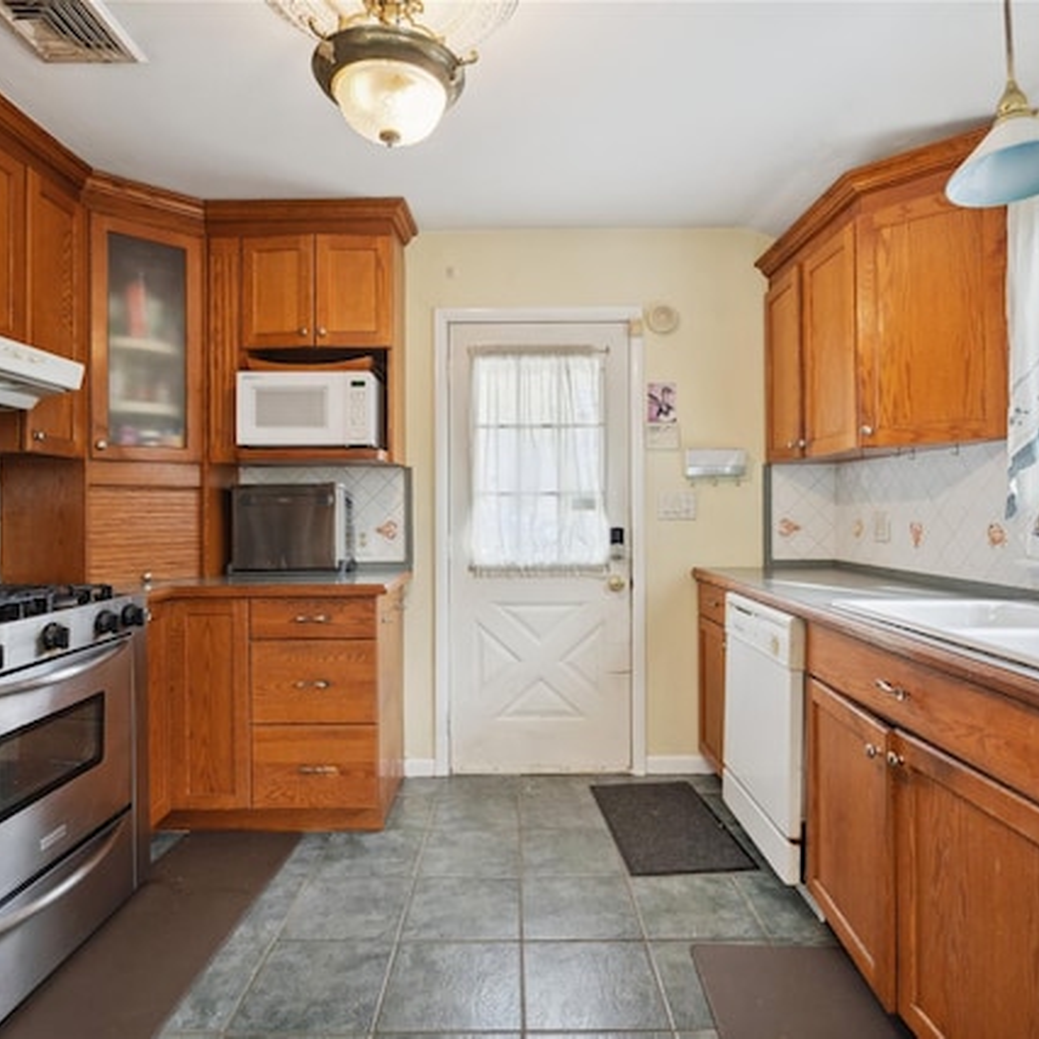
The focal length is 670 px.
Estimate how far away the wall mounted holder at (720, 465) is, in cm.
298.4
